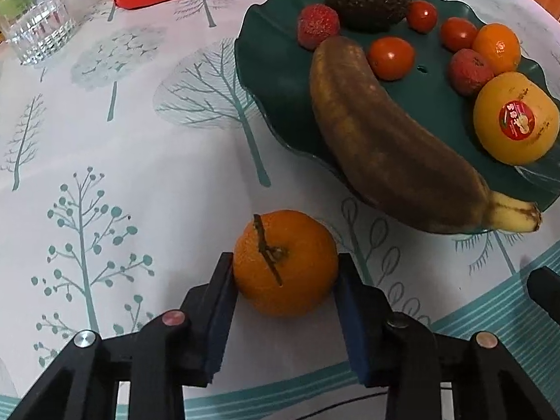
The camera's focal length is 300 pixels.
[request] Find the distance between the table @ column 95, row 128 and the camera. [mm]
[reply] 168 mm
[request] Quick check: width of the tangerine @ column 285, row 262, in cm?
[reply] 3.7 cm
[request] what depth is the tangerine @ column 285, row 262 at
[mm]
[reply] 96 mm
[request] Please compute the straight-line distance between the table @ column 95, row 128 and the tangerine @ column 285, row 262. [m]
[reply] 0.154 m
